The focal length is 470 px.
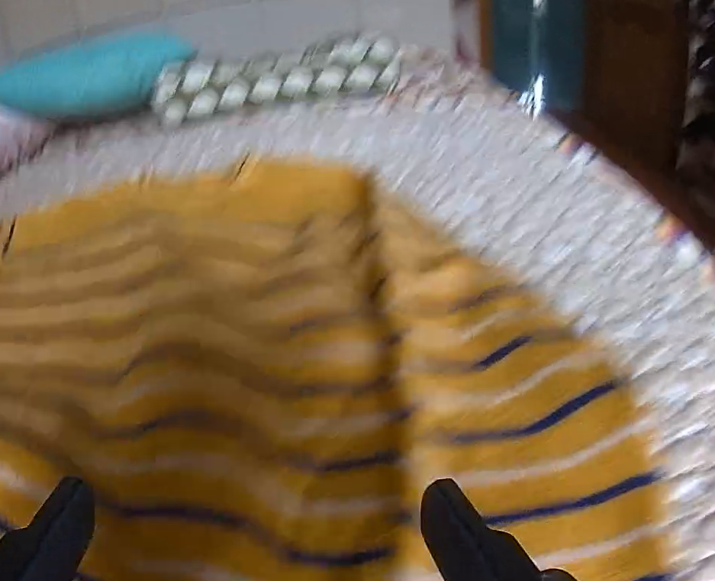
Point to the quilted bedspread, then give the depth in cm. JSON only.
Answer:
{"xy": [647, 300], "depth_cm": 29.5}

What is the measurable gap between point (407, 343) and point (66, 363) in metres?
0.202

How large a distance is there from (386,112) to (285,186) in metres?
0.329

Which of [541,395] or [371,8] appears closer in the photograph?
[541,395]

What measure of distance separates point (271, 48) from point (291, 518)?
7.095 feet

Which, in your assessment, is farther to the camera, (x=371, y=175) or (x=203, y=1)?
(x=203, y=1)

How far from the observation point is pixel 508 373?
0.703 feet

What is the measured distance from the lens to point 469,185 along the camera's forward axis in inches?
17.53

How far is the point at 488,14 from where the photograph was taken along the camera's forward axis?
246.9cm

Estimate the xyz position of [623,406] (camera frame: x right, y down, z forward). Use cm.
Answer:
(12.9, 4.8, 19.3)

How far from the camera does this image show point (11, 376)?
0.235 meters

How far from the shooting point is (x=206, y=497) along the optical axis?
163mm

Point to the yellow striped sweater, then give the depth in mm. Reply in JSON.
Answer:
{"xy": [233, 439], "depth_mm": 187}

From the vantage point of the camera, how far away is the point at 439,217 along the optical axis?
0.394 m

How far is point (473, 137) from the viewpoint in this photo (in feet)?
1.898

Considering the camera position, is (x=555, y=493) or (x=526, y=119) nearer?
(x=555, y=493)

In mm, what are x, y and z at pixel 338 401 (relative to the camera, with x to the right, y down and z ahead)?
(-8, 51, 211)

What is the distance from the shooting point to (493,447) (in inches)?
7.26

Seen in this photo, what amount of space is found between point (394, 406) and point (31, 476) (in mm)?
178
